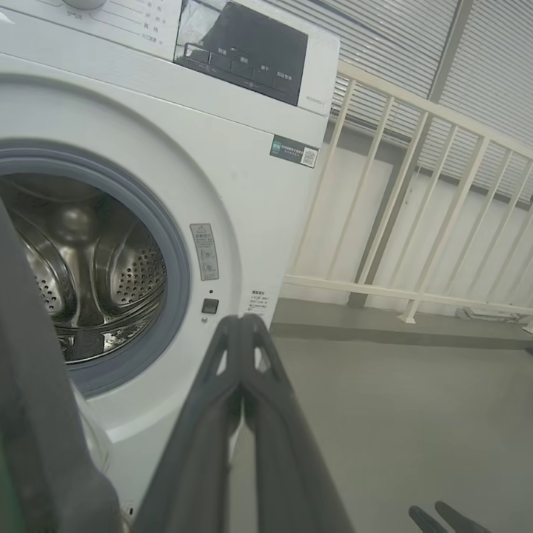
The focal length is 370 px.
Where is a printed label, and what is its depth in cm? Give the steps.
Location: (203, 239)
Edge pixels: (200, 224), (211, 279)
Apparent size = sqrt((211 - 200)^2 + (279 - 224)^2) = 56 px
True size ≈ 6.8 cm
Depth = focal length * true size / apparent size = 370 * 6.8 / 56 = 44.9 cm
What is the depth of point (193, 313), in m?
0.459
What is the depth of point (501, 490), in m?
0.923
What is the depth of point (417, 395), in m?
1.280
